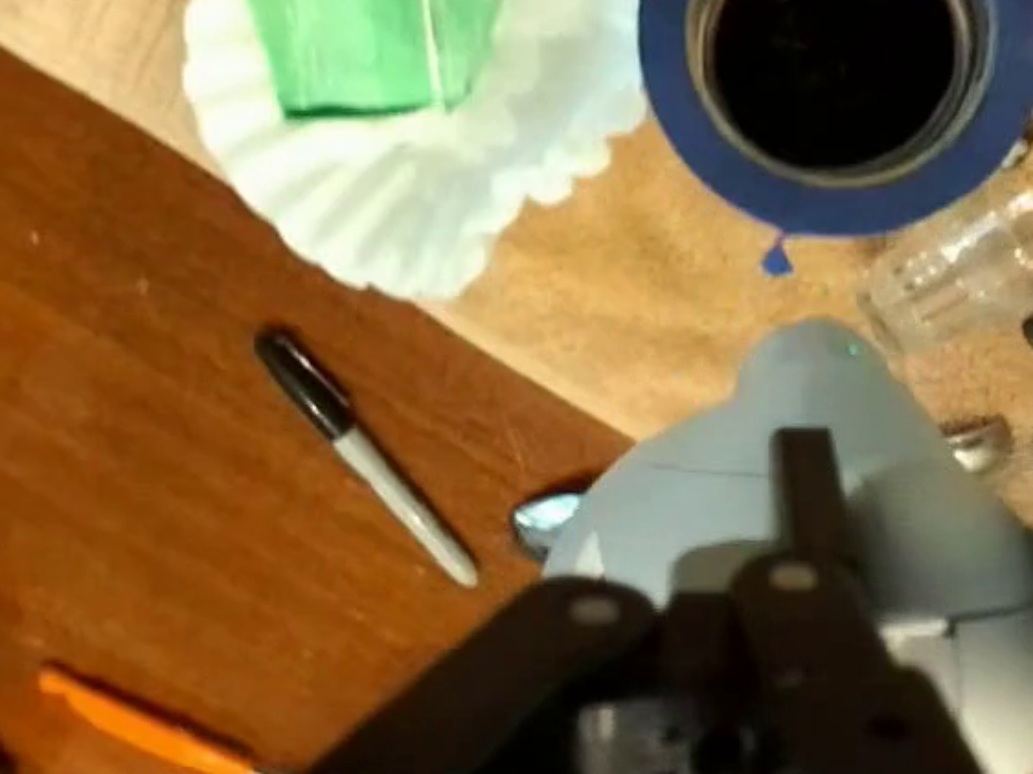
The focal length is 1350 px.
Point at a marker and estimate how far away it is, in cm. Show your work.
Position in the image: (368, 451)
Edge pixels: (261, 331), (477, 582)
Span in pixels = sqrt((477 - 261)**2 + (582 - 331)**2) = 331 px
True span ~ 13.7 cm
Distance from the camera = focal length * true span / span in pixels = 1350 * 13.7 / 331 = 55.9 cm
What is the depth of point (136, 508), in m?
0.572
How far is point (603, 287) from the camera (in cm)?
49.8
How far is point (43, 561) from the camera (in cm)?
59.0
